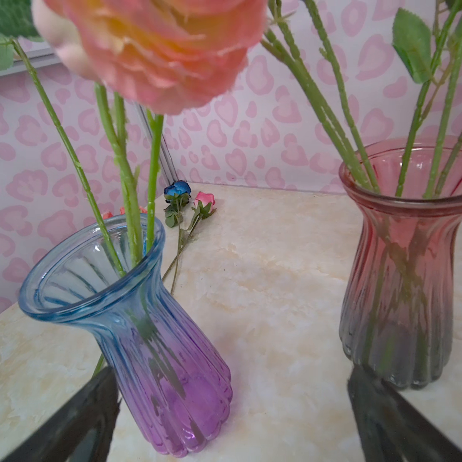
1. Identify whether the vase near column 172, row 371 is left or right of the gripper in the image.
left
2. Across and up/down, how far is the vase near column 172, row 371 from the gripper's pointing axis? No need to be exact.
left 5 centimeters and down 11 centimeters
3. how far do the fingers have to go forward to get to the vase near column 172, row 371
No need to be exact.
8 centimeters
